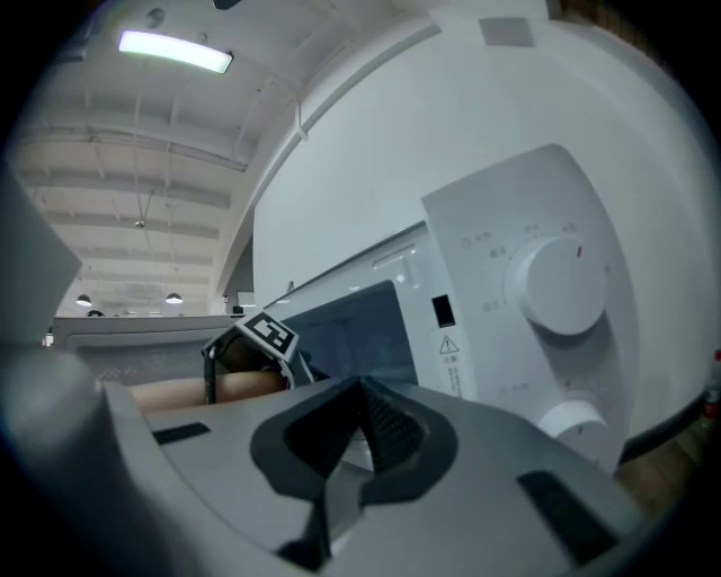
Please report the distance between the lens and the surface at (239, 260). Report lengths in meters. Answer in JSON.
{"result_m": 2.55}
From this vantage point, how far off is the surface at (259, 265)? Report lengths in meters. Answer in JSON.
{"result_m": 1.33}
Depth reading at the surface at (268, 220)? Report lengths in meters. Answer in JSON.
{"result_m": 1.27}
The surface at (272, 163) is how far from the camera? Report lengths in meters. Answer in JSON.
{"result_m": 1.25}
distance from camera to the surface at (300, 184)? Report lengths in meters. Answer in JSON.
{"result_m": 0.95}
between the surface at (319, 161) and the surface at (234, 265) which is further from camera
Answer in JSON.
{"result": "surface at (234, 265)"}
Estimate the real-world distance between the surface at (259, 265) and the surface at (239, 260). Report lengths in meters. Answer in JSON.
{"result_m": 1.76}
